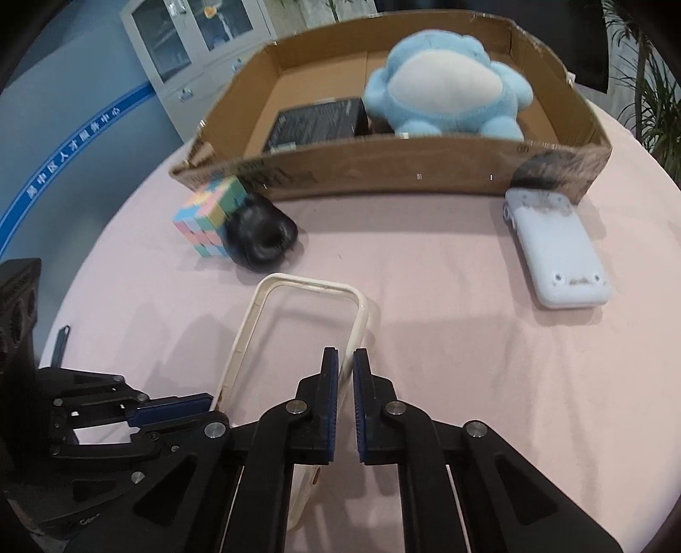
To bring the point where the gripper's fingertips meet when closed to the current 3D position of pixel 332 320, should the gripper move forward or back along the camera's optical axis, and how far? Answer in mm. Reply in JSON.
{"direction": "forward", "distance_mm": 25}

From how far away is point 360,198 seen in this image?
0.212 meters

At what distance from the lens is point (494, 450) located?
5.5cm

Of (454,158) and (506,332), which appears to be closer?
(506,332)

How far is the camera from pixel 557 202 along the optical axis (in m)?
0.129

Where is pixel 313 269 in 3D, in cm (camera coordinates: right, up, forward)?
(-1.7, 1.2, 18.1)

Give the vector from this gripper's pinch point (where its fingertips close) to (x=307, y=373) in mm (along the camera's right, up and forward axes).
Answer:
(-19, -11, 12)

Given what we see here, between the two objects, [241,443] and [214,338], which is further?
[214,338]

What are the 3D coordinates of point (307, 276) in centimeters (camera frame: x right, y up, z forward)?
(-2.2, 0.8, 17.9)

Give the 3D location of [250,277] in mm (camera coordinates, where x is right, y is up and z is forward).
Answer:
(-68, 8, 195)

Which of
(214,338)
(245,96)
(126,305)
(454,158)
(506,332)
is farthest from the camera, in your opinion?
(245,96)

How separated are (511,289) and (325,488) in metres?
0.151

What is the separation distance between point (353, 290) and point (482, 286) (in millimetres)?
77

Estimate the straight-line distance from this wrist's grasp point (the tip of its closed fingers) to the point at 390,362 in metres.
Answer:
0.026

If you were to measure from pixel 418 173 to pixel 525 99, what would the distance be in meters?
0.134

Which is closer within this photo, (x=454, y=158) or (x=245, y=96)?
(x=454, y=158)

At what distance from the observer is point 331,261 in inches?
7.13

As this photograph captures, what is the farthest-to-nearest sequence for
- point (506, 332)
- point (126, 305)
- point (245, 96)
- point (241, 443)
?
point (245, 96)
point (126, 305)
point (506, 332)
point (241, 443)

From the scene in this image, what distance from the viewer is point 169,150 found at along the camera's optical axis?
3.801 ft

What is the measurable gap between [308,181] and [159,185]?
19.55 inches

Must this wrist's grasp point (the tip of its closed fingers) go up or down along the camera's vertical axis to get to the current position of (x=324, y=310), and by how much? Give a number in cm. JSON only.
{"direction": "up", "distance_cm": 2.3}

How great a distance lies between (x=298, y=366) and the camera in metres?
0.145

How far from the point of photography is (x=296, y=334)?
156 millimetres

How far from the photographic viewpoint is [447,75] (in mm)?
131

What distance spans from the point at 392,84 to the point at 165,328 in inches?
10.97

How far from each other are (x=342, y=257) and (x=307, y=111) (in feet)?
0.510

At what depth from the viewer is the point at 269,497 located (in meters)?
0.044
